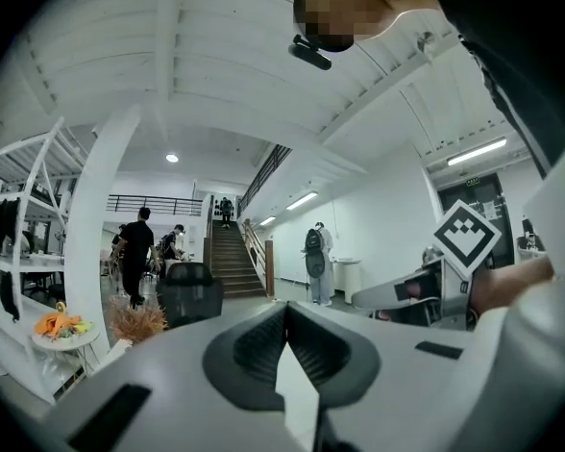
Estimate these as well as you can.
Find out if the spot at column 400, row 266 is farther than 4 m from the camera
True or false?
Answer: false
